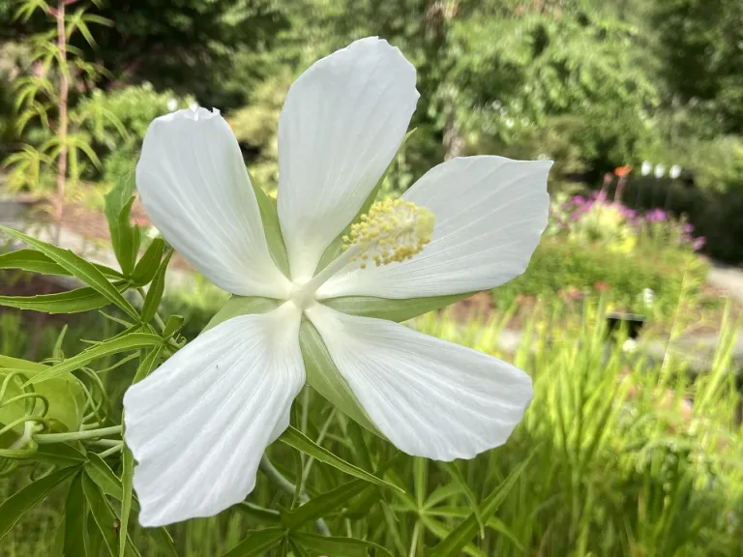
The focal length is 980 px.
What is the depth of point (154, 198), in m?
0.238
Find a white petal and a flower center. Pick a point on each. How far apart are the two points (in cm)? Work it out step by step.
White petal: at (339, 142), depth ≈ 27.6 cm
Flower center: at (377, 242), depth ≈ 28.6 cm
Gap in the image plane ≈ 3.0 cm
Depth gap = 28.6 - 27.6 = 1.0 cm
Distance = √(gap in the image plane² + depth gap²) = √(3.0² + 1.0²) = 3.2 cm
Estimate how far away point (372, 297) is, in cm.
29.3
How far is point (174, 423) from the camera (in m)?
0.230
